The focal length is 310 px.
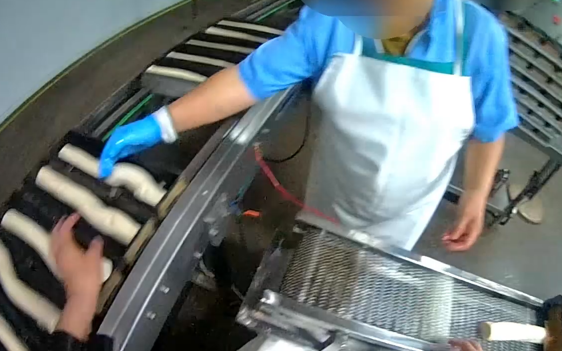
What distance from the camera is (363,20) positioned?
1.758 ft

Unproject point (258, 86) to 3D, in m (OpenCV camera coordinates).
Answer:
(-0.048, -0.183, 0.612)

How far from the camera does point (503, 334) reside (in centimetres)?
48.7

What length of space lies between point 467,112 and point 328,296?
478mm

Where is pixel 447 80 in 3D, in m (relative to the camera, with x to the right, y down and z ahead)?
(0.308, -0.188, 0.498)

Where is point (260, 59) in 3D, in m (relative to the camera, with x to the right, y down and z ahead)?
(-0.046, -0.239, 0.601)

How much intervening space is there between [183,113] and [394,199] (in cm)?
52.8

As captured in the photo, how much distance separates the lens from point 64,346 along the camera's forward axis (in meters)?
0.308

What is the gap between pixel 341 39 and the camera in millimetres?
553

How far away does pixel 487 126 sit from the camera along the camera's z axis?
56.3 cm

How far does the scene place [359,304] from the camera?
554 millimetres

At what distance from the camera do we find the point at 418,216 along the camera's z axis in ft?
2.713

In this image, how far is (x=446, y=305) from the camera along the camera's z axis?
1.857 feet

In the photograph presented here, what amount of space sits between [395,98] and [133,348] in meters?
0.677

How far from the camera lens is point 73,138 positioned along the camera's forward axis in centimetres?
70.7
